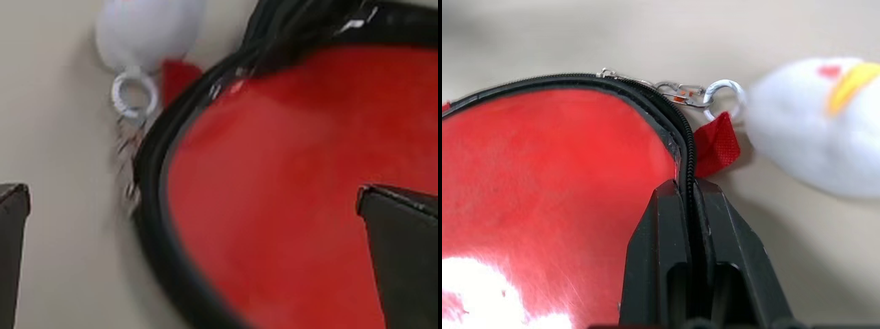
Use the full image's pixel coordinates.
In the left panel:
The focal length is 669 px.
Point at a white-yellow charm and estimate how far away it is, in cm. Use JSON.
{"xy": [150, 2], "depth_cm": 28.7}
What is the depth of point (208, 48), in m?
0.316
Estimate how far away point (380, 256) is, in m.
0.100
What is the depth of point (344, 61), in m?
0.279
